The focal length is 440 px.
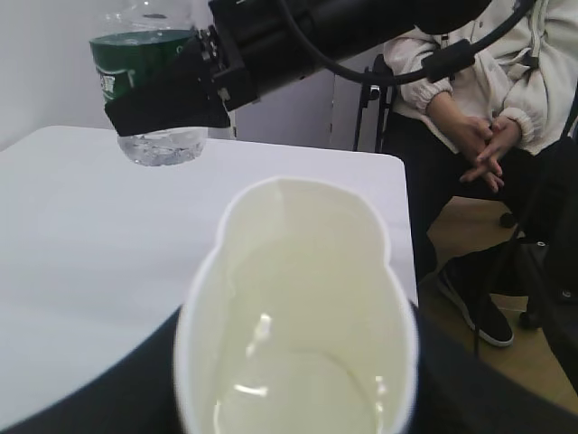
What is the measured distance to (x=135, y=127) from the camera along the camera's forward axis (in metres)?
0.300

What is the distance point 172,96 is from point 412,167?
3.316ft

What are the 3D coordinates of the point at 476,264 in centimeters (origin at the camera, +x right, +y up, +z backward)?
(60.8, -20.0, -145.4)

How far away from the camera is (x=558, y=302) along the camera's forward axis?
380mm

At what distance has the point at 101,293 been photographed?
41.4 centimetres

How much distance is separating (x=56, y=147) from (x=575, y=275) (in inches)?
26.73

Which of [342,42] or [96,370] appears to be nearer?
[342,42]

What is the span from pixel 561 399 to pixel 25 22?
4.821ft

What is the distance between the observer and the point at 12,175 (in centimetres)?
60.0

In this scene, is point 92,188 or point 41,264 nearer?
point 41,264

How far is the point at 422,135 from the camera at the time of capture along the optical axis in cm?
119.0

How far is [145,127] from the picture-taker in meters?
0.299

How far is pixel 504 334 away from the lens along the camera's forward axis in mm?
1335

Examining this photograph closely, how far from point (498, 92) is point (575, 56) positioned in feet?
0.567

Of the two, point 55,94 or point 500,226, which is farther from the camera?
point 500,226

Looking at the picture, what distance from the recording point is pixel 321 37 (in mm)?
275

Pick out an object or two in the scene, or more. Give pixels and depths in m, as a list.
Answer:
- seated person (479, 118): 1.073 m

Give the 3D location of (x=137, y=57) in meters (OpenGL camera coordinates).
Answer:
(-0.095, 0.091, -0.281)
